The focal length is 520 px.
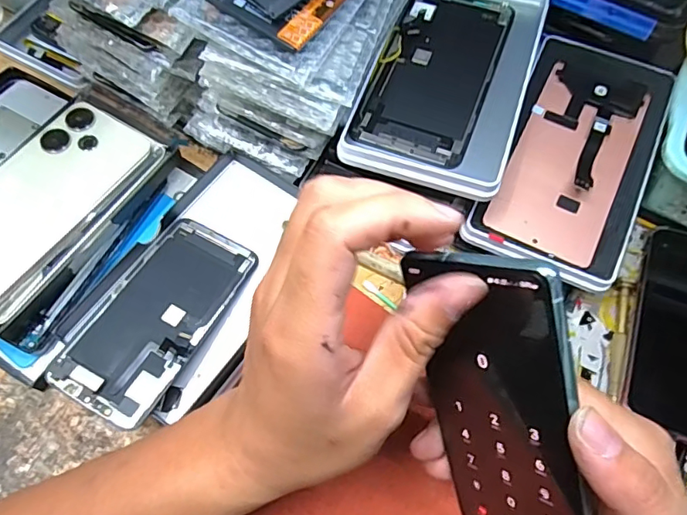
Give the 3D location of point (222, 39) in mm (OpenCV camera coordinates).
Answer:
(-68, -122, 289)

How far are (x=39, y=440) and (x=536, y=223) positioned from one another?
1.137 ft

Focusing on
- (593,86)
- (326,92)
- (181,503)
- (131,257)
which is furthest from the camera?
(593,86)

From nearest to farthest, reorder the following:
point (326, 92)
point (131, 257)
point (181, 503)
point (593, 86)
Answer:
point (181, 503), point (326, 92), point (131, 257), point (593, 86)

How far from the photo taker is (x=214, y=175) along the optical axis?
0.374m

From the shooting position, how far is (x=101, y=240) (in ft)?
1.134

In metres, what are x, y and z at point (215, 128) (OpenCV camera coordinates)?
(-0.090, -0.090, 0.360)

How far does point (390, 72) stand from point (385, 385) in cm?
23.7

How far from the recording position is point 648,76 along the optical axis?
0.396m

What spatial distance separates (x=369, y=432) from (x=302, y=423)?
2.7 centimetres

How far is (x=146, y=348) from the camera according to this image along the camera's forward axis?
305 mm

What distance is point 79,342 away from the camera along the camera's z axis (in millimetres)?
303

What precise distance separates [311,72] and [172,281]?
0.514 feet

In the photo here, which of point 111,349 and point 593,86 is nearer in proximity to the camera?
point 111,349

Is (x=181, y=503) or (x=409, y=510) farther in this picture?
(x=409, y=510)

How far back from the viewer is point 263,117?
0.345 meters

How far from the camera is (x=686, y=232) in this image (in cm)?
39.2

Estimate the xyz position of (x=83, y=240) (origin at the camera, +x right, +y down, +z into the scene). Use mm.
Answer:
(-177, -12, 338)

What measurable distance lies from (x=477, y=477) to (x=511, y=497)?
1.8cm

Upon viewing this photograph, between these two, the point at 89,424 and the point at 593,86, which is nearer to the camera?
the point at 89,424

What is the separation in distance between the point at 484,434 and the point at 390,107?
0.693 ft

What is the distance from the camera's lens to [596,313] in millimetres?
369

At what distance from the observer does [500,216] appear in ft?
1.147
